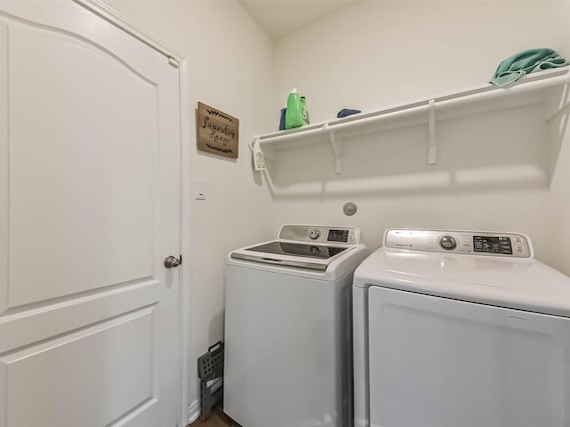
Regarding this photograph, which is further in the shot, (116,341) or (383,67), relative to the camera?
(383,67)

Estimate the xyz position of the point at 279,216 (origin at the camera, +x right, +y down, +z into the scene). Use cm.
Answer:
(-5, 3, 211)

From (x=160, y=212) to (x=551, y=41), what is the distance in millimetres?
2222

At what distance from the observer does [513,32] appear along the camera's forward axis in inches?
52.9

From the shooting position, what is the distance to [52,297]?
0.84 m

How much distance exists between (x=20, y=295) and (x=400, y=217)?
1.92 meters

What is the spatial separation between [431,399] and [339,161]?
56.9 inches

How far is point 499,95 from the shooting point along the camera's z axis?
3.87ft

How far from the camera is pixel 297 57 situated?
2067 mm

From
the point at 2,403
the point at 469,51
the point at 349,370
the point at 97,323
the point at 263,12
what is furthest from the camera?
the point at 263,12

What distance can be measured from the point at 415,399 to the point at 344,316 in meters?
0.37

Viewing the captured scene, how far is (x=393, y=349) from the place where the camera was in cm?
87

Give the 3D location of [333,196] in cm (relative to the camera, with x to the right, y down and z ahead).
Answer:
(38, -14, 187)

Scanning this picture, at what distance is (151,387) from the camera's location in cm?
117

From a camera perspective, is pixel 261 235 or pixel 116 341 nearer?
pixel 116 341

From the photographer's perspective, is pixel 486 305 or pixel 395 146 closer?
pixel 486 305

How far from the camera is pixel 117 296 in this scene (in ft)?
3.39

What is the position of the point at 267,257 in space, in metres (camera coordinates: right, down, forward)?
(-0.10, 0.23, 1.24)

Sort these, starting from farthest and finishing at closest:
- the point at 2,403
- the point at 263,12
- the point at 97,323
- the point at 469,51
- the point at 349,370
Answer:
the point at 263,12 → the point at 469,51 → the point at 349,370 → the point at 97,323 → the point at 2,403

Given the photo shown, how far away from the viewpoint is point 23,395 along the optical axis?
78 cm

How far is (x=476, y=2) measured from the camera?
1.43m

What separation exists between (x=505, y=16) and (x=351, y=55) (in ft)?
2.88

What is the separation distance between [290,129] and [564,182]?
1485 millimetres
